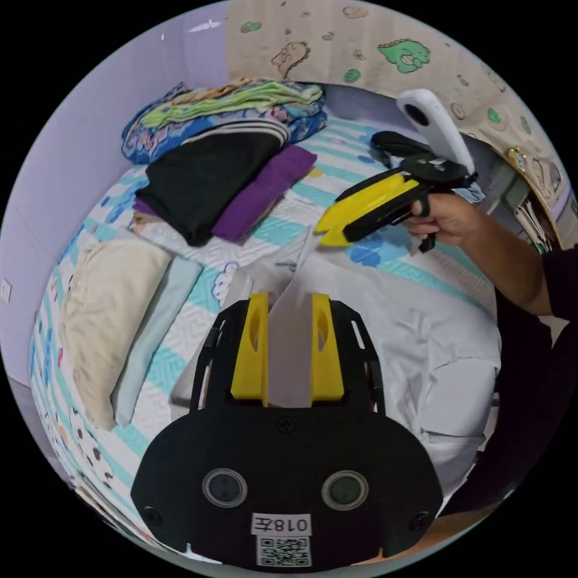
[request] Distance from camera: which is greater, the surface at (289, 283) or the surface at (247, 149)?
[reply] surface at (247, 149)
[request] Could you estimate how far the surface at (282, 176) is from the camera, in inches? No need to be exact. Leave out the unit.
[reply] 12
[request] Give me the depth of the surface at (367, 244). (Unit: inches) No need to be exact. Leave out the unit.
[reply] 12
